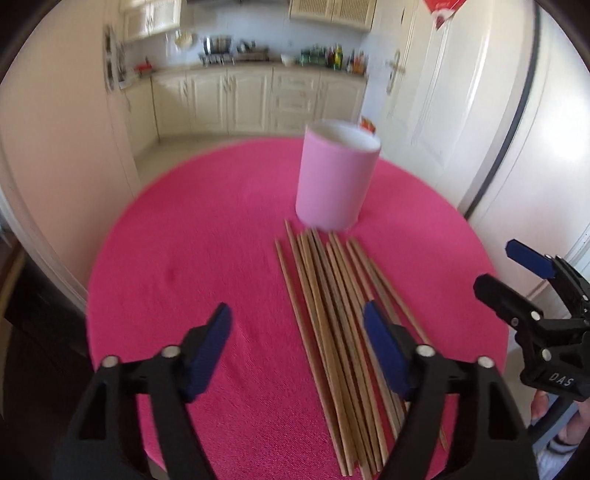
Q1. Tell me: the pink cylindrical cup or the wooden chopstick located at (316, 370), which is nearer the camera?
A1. wooden chopstick

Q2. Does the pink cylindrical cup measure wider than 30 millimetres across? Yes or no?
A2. Yes.

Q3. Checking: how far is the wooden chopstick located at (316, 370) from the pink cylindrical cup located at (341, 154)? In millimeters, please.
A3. 187

